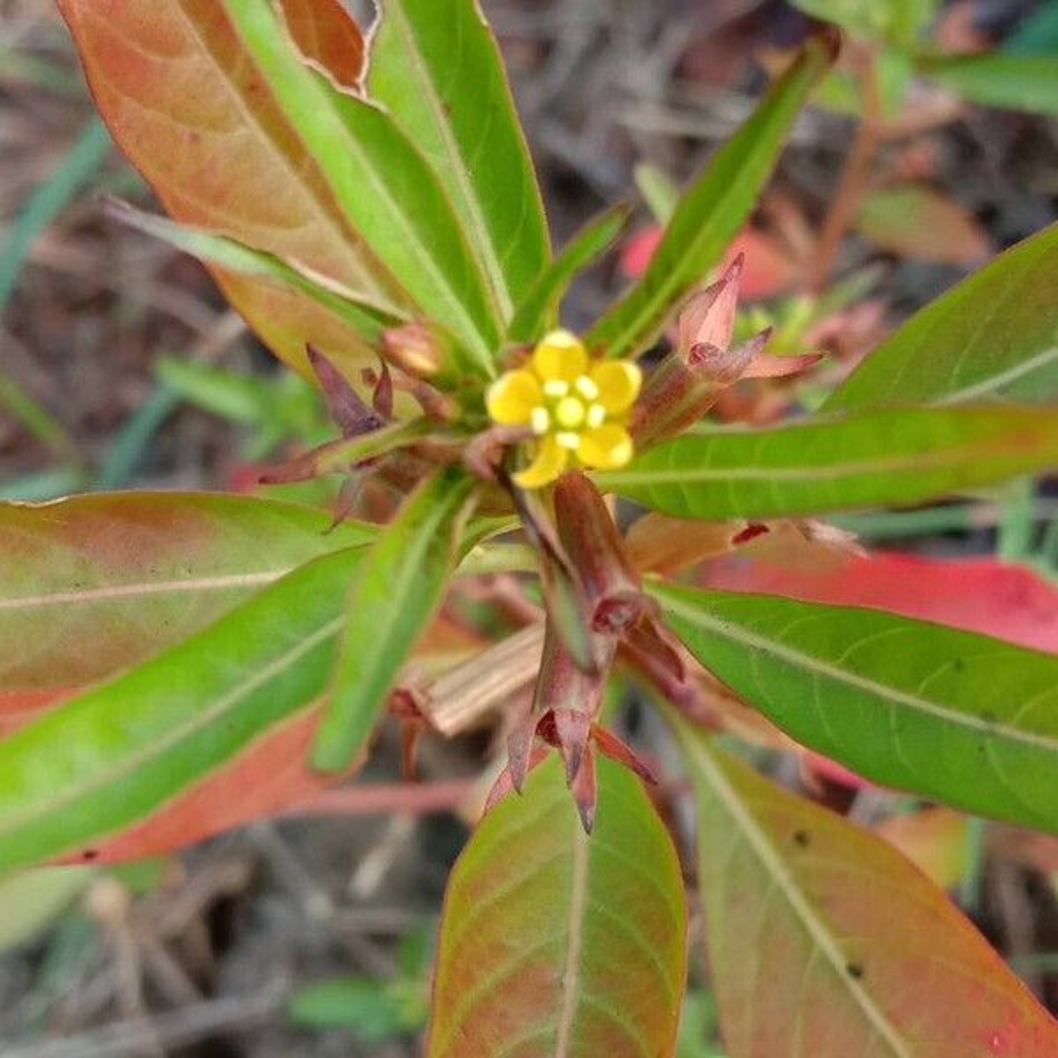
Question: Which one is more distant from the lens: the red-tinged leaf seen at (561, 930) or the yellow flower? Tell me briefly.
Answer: The red-tinged leaf, by depth.

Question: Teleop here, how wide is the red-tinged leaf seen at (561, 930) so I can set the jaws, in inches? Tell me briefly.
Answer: Close to 0.7in.

